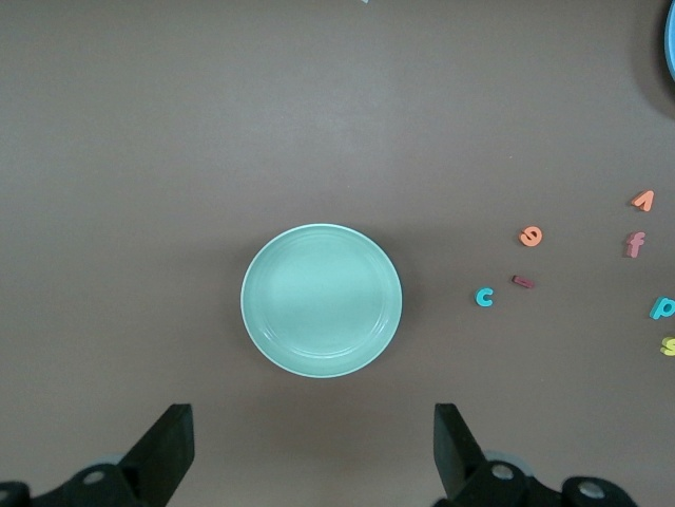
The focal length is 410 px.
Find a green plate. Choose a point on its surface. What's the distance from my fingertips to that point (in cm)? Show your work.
Where the fingertips would meet: pixel (315, 412), depth ≈ 16.4 cm
Green plate: pixel (322, 300), depth ≈ 52.4 cm
Forward = object depth − fingertip depth = 52.4 − 16.4 = 36.0 cm
Right of the fingertips ≈ -1.3 cm
Down from the fingertips ≈ -0.8 cm
Distance = √(forward² + right² + down²) = √(36.0² + (-1.3)² + (-0.8)²) = 36.0 cm
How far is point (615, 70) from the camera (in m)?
0.481
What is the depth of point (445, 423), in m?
0.134
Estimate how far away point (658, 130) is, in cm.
49.6
